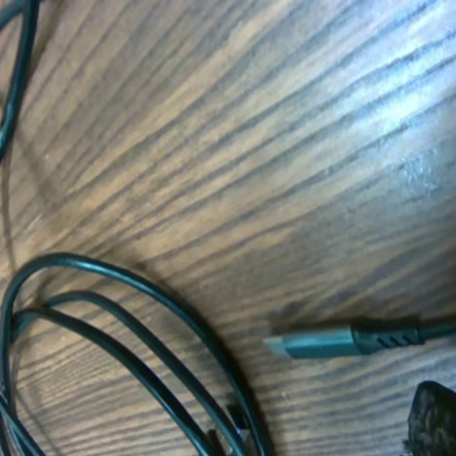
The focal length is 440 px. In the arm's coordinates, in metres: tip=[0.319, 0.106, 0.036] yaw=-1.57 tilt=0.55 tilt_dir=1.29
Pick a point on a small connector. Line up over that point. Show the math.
Small connector: at (370, 336)
Going straight down, the gripper lands at: (275, 322)
Offset right in the picture ≈ 0.028 m
Offset up in the picture ≈ 0.005 m (measured parallel to the ground, though from here the point appears below the landing spot)
Picture right, in the arm's axes = (cos(yaw), sin(yaw)) = (cos(-1.57), sin(-1.57)) = (0.001, -1.000)
Picture up, in the arm's axes = (-sin(yaw), cos(yaw)) = (1.000, 0.001)
Move = offset right * picture right + offset up * picture up = 0.028 * (0.001, -1.000) + 0.005 * (1.000, 0.001) = (0.005, -0.028) m
Target = tip + move = (0.319, 0.106) + (0.005, -0.028) = (0.324, 0.078) m
Length of the move = sqrt(0.005^2 + (-0.028)^2) = 0.028 m
Lined up already (within 0.02 m)? 0.028 >= 0.02, so no
